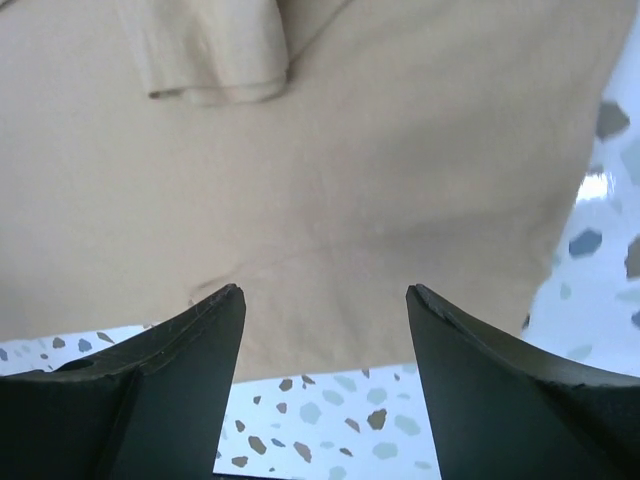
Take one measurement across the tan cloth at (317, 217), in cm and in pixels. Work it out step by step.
True size: about 20.2 cm
Edge pixels: (317, 36), (317, 370)
Size in the image = 370 - 36 = 334 px
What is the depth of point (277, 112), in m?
0.212
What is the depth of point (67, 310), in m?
0.329
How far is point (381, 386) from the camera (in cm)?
25.5
